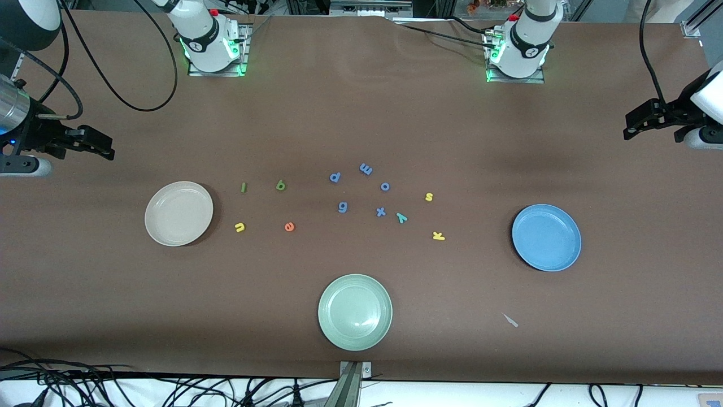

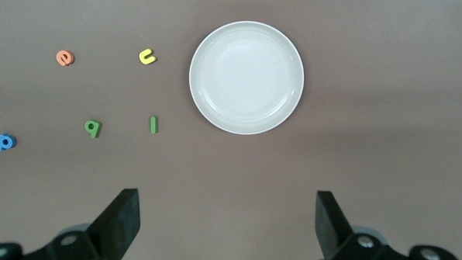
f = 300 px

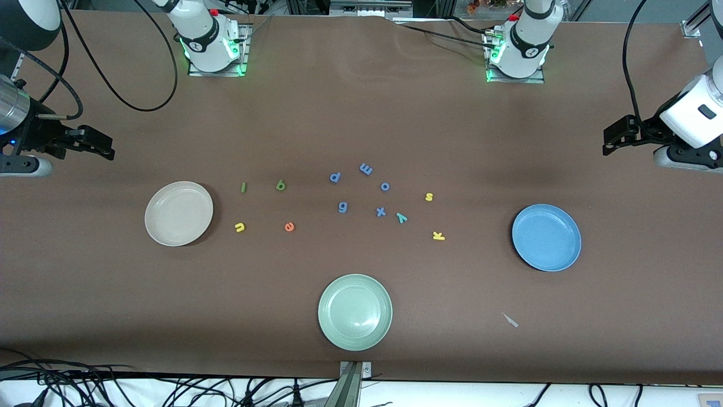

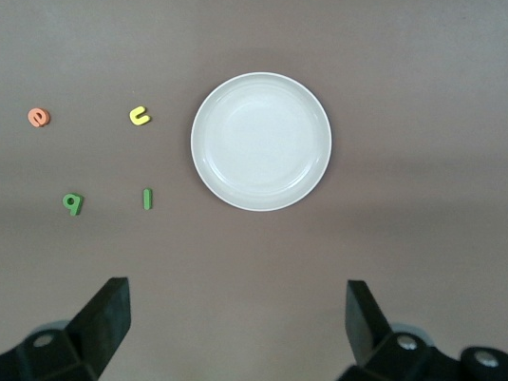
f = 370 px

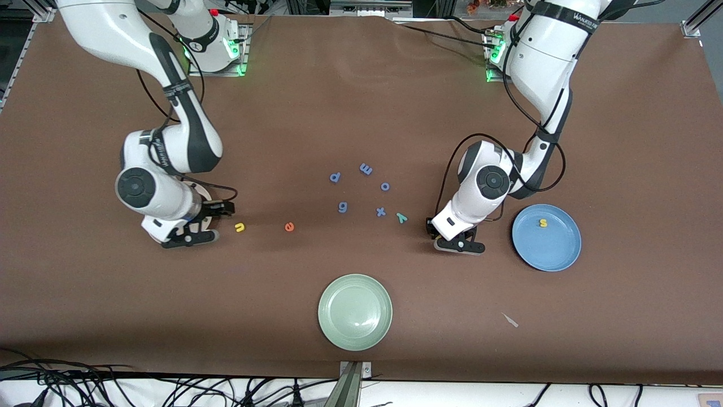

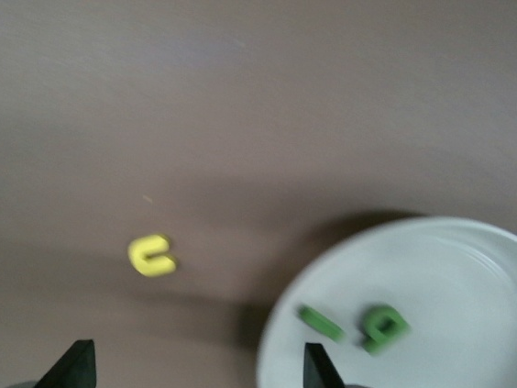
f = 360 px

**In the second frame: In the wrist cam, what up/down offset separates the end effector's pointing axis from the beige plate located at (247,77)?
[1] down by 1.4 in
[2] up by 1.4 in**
2

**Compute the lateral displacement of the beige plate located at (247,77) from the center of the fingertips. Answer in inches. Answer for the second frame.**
right by 0.4 in

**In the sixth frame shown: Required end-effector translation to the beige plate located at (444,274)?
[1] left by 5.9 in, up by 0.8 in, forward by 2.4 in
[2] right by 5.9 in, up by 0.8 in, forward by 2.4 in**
2

